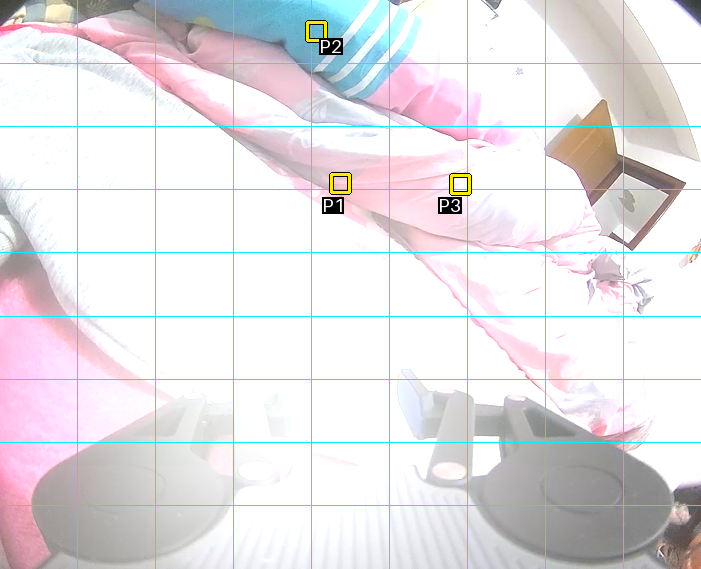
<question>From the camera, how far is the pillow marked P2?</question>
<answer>I'd say 26.0 centimeters.</answer>
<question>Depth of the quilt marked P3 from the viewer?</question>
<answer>About 37.5 centimeters.</answer>
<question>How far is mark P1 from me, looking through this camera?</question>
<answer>Around 35.6 centimeters.</answer>
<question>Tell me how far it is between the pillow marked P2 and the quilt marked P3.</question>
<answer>Straight line: 25.3 centimeters.</answer>
